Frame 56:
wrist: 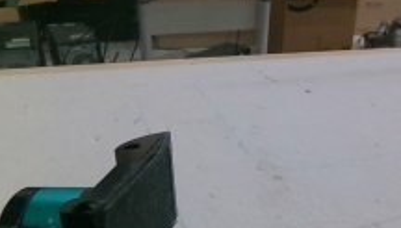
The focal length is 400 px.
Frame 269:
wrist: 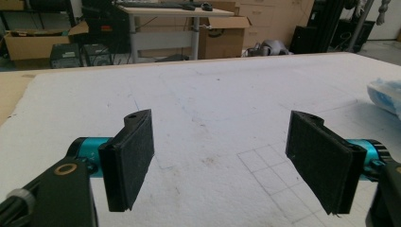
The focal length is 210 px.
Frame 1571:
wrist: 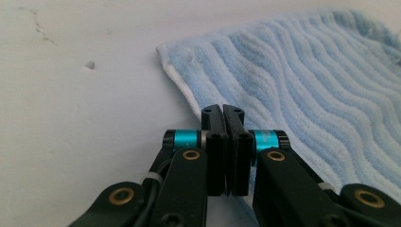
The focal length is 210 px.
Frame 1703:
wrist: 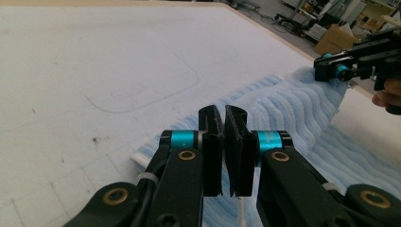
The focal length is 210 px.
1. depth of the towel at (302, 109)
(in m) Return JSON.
{"result_m": 0.205}
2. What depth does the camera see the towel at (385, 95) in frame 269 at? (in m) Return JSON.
{"result_m": 0.271}
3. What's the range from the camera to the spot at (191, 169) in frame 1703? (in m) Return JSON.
{"result_m": 0.063}
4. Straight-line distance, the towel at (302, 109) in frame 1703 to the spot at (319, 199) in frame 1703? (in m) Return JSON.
{"result_m": 0.171}
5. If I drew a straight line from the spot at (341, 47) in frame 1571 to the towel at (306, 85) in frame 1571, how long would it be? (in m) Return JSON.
{"result_m": 0.078}
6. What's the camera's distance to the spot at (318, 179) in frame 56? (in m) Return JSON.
{"result_m": 0.229}
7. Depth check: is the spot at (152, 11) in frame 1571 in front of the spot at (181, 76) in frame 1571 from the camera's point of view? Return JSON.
{"result": false}
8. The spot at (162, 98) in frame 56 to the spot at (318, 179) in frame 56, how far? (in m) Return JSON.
{"result_m": 0.156}
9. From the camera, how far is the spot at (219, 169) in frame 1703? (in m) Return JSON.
{"result_m": 0.081}
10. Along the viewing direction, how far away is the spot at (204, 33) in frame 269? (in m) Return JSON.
{"result_m": 2.348}
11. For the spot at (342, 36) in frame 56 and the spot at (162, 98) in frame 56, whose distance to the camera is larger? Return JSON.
{"result": "spot at (342, 36) in frame 56"}
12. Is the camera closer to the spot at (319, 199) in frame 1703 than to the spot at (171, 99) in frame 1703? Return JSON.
{"result": true}
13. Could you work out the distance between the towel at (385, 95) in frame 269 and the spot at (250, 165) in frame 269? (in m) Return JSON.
{"result_m": 0.230}
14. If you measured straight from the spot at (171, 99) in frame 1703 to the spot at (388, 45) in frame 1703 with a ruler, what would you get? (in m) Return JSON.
{"result_m": 0.260}
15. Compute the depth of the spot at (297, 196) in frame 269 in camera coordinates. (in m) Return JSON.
{"result_m": 0.159}
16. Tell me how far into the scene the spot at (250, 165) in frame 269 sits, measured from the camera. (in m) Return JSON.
{"result_m": 0.184}
